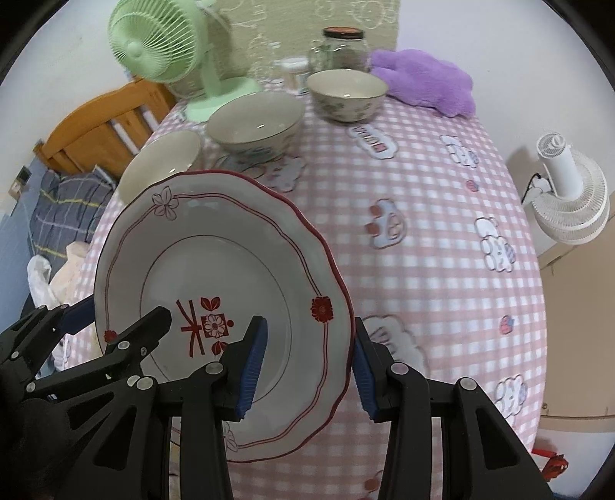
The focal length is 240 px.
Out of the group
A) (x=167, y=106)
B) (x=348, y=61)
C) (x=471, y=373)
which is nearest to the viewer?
(x=471, y=373)

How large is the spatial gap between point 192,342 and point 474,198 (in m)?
0.364

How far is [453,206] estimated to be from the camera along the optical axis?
0.848 feet

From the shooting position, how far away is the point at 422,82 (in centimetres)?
30.0

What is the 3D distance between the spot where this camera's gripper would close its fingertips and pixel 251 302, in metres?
0.035

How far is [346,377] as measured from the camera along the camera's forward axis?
0.320 ft

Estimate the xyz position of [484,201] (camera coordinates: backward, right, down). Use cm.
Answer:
(-26.0, 25.7, -8.9)

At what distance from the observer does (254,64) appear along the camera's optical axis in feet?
1.271

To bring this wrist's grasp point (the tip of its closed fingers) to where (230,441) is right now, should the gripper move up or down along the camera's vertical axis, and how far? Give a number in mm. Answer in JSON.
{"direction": "down", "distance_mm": 65}

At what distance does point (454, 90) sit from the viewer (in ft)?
0.947

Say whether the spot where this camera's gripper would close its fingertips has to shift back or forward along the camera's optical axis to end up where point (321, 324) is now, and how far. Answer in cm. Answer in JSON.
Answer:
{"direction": "back", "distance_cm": 2.2}

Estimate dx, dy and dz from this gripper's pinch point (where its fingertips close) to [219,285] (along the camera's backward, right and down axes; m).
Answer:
(-0.005, -0.052, -0.023)

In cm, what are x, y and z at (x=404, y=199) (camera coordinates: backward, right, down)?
(-26.6, 12.1, -7.9)

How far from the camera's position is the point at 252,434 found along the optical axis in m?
0.104

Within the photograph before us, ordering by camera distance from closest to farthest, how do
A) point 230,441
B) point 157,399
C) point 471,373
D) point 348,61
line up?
point 157,399, point 230,441, point 471,373, point 348,61

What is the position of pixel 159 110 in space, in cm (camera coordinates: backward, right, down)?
(-45.3, -40.1, -42.0)

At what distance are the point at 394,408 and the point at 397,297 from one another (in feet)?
0.568

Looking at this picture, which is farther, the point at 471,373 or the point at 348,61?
the point at 348,61

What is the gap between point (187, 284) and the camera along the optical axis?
136 millimetres

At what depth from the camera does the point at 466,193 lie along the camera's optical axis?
266mm

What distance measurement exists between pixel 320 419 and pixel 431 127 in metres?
0.442

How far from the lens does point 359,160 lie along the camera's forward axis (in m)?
0.293

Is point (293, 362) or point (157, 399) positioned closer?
point (157, 399)

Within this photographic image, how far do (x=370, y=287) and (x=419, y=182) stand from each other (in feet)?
0.536

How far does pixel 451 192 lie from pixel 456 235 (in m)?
0.068

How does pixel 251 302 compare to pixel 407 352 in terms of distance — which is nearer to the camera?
pixel 251 302

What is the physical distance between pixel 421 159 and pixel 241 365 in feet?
1.128
